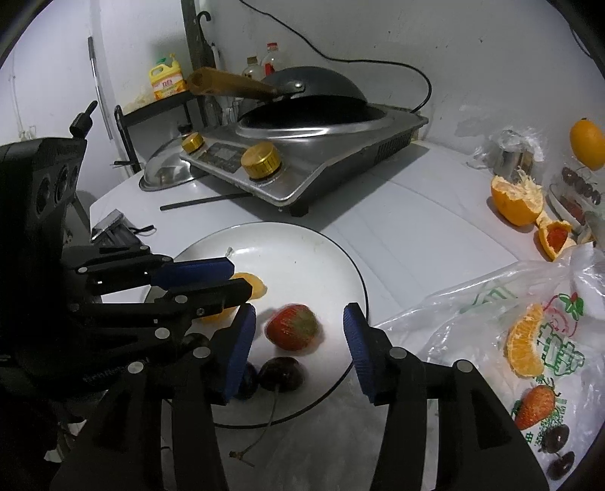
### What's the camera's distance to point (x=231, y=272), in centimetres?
Around 16.4 centimetres.

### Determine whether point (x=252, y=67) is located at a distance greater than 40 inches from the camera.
No

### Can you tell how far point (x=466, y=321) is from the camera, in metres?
It's about 0.119 metres away.

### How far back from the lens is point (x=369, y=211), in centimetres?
The camera is 28.2 centimetres from point (x=369, y=211).

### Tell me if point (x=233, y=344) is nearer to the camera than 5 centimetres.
No

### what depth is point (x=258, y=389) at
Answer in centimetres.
That's 12.9 centimetres.

